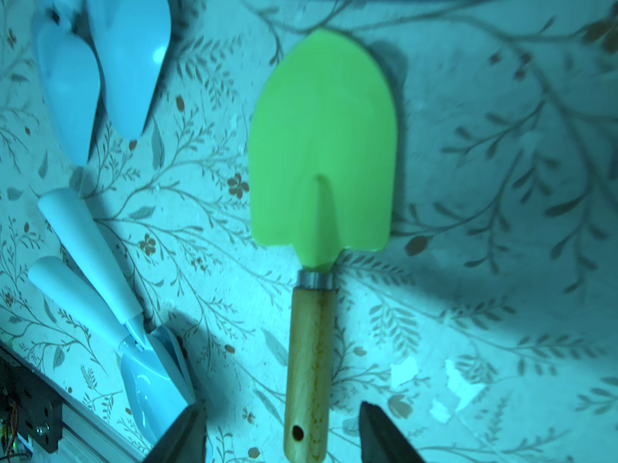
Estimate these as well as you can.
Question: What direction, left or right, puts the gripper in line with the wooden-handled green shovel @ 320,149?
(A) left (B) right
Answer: (B)

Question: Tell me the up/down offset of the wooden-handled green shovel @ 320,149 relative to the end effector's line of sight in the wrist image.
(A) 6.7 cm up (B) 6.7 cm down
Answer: (A)

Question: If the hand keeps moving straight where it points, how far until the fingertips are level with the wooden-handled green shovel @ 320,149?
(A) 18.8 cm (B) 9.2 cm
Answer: (B)

